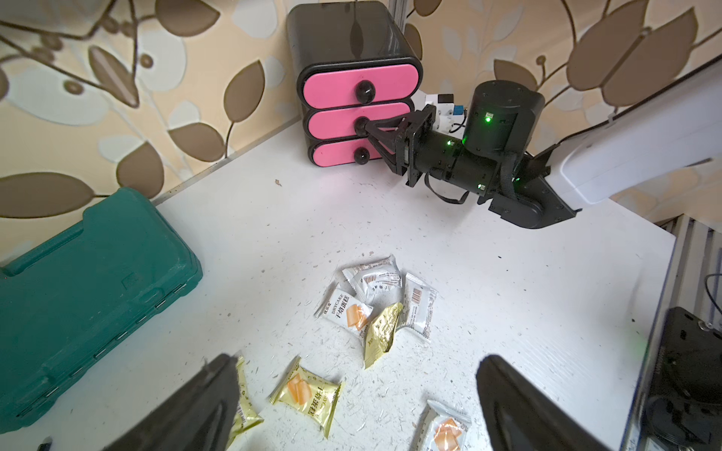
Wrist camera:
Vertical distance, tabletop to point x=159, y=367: 0.0 centimeters
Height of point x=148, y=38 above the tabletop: 19.7 centimeters
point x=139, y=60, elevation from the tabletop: 17.8 centimeters
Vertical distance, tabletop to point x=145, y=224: 5.5 centimeters
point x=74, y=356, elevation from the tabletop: 4.4 centimeters
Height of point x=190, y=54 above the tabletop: 16.4 centimeters
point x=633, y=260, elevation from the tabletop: 0.0 centimeters
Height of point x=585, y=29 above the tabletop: 18.9 centimeters
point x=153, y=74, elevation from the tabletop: 15.8 centimeters
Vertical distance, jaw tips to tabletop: 26.4 centimeters
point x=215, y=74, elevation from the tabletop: 12.7 centimeters
